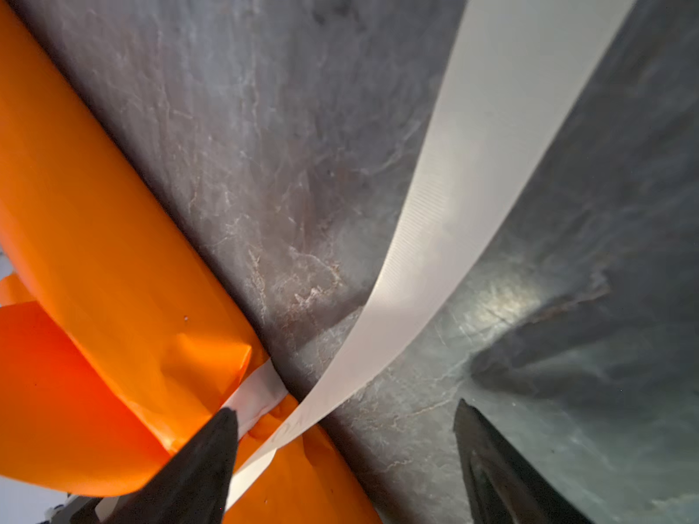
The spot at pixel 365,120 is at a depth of 8.0 centimeters.
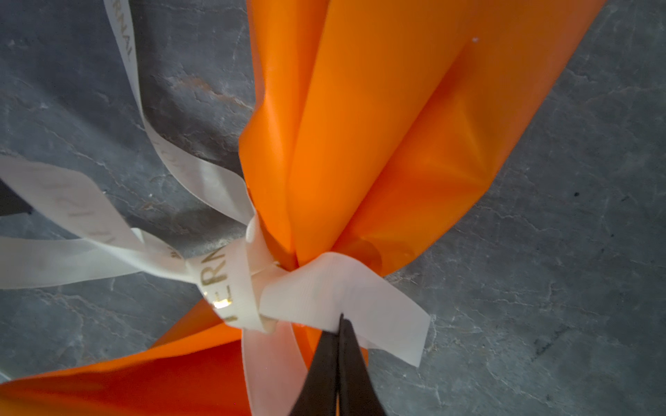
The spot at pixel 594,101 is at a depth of 15.7 centimeters.
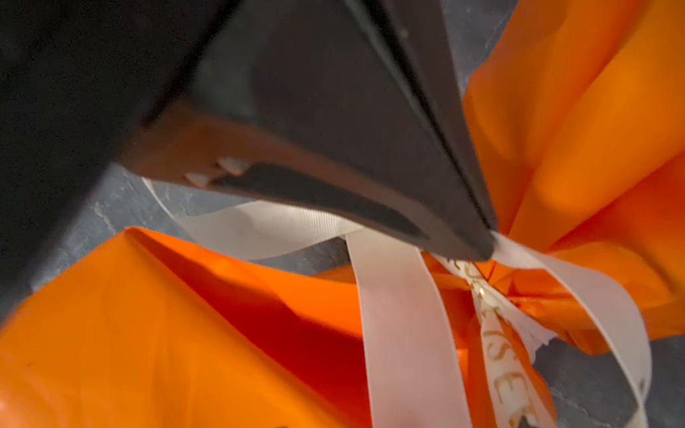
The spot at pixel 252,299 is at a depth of 15.4 centimeters.
